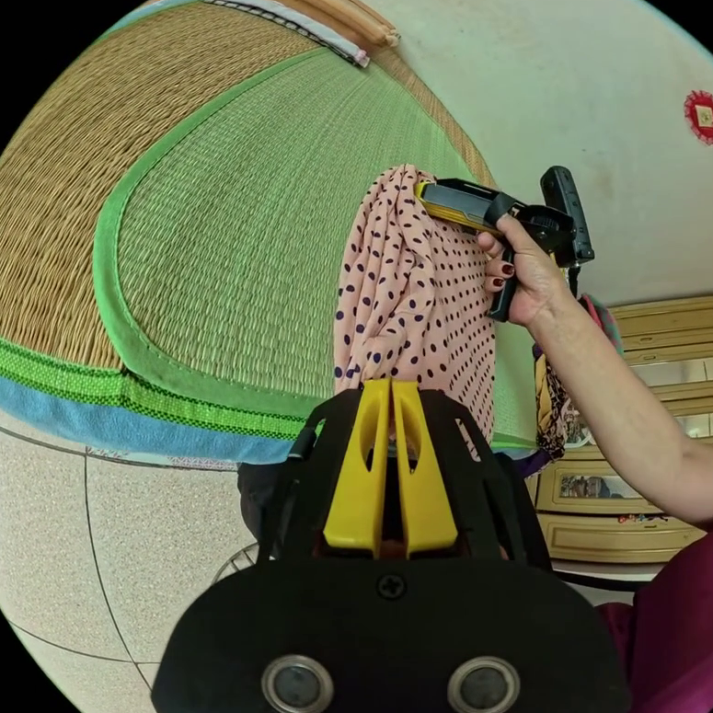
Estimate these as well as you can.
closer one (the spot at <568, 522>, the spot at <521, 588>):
The spot at <521, 588>
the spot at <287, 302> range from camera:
23.5 cm
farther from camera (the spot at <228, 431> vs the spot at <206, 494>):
The spot at <206, 494>
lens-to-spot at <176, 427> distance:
17.2 cm
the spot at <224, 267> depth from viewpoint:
19.7 cm
